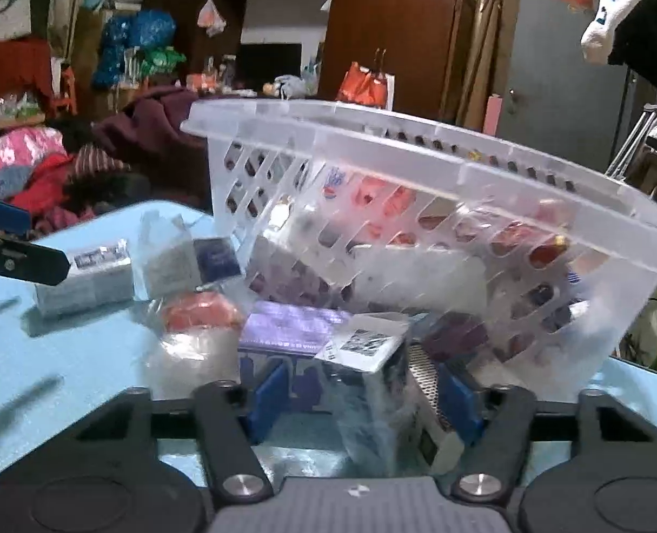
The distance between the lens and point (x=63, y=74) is eight feet.
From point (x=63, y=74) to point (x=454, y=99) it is ten feet.
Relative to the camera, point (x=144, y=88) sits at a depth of eight feet.
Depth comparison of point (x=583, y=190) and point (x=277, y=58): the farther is point (x=277, y=58).
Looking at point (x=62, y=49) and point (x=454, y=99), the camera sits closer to point (x=454, y=99).
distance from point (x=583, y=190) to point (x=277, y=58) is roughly ten feet
